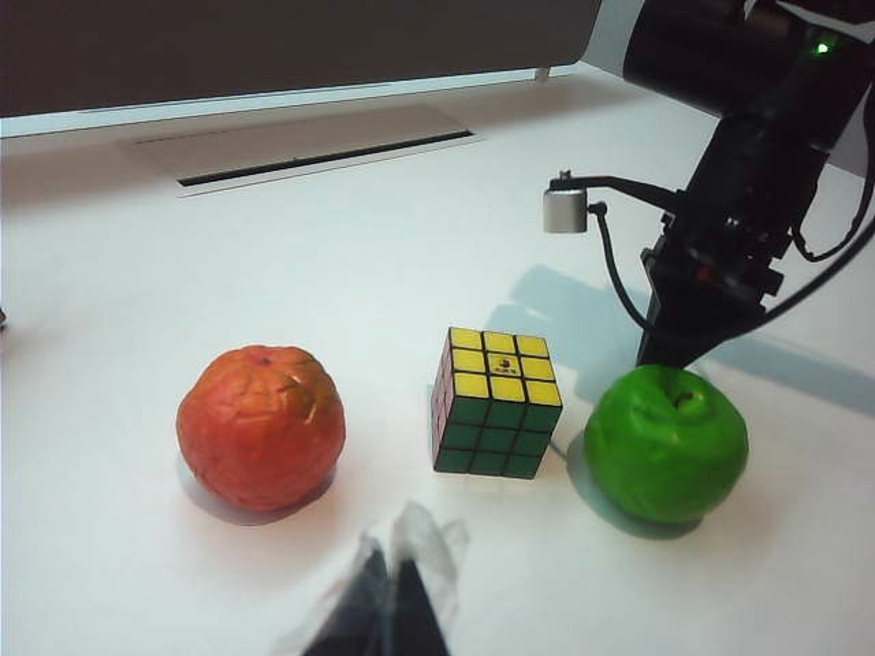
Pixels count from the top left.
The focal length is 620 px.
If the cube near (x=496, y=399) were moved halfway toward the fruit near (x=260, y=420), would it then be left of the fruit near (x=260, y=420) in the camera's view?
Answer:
no
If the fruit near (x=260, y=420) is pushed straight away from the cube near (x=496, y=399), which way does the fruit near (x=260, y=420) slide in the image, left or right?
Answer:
left
